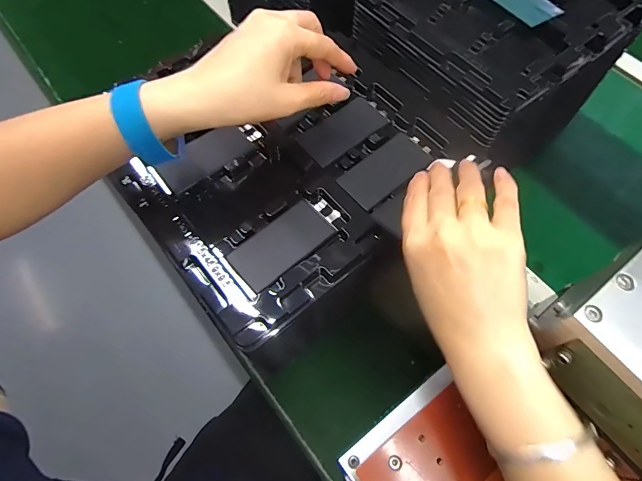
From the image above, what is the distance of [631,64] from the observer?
626 millimetres

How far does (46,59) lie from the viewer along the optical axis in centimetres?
63.5

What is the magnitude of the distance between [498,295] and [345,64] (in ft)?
0.714

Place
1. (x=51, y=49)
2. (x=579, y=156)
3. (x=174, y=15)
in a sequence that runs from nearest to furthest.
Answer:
(x=579, y=156) < (x=51, y=49) < (x=174, y=15)

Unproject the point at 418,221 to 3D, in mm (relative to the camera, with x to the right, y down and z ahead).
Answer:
(64, -12, 255)

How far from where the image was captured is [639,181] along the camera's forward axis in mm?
545

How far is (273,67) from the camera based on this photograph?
0.272m

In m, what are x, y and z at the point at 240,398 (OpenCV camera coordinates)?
(-0.129, 0.256, 0.634)

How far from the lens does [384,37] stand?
422 mm

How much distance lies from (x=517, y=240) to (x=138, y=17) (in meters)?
0.729

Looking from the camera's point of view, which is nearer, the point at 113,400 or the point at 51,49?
the point at 51,49

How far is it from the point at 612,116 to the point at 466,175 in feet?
1.513

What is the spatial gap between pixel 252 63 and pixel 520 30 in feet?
0.993

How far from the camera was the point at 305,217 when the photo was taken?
1.084 feet

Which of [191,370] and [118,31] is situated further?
[191,370]

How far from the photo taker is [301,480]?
0.500 m

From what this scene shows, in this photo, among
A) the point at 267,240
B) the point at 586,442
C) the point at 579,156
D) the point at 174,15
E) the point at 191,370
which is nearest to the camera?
the point at 586,442

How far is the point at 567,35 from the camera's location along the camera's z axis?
39.3 centimetres

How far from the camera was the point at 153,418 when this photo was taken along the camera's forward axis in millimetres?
840

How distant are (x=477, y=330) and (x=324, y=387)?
236 millimetres

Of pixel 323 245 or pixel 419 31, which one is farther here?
pixel 419 31

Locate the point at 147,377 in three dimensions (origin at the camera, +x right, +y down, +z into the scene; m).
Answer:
(-0.359, 0.284, 0.820)

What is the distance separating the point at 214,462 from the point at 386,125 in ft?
1.634
